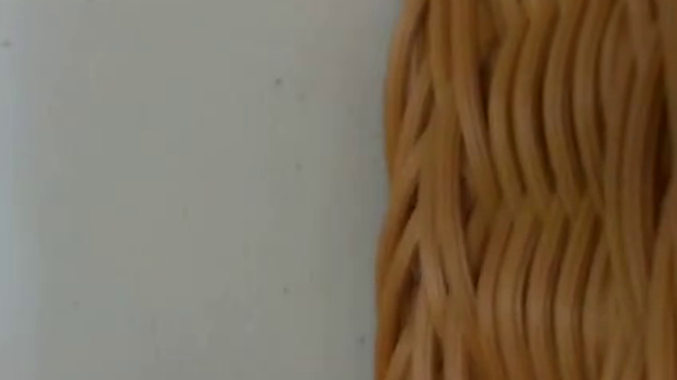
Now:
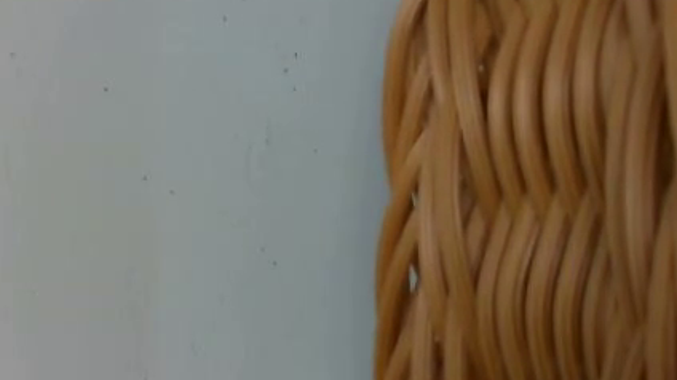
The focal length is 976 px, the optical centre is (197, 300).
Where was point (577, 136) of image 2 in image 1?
moved
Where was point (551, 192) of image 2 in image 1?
moved
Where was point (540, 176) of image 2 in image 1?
moved
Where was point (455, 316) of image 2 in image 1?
moved
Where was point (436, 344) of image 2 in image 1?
moved
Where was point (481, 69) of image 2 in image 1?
moved
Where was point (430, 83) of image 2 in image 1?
moved
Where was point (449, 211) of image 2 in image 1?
moved
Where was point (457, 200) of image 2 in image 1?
moved
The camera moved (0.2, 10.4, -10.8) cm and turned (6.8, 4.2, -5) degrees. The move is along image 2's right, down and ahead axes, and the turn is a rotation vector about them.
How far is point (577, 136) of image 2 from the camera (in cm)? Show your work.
In image 1: it moved, so can't triangulate
Estimated depth: about 13.2 cm
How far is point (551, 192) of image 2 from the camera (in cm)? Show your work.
In image 1: it moved, so can't triangulate
Estimated depth: about 13.7 cm
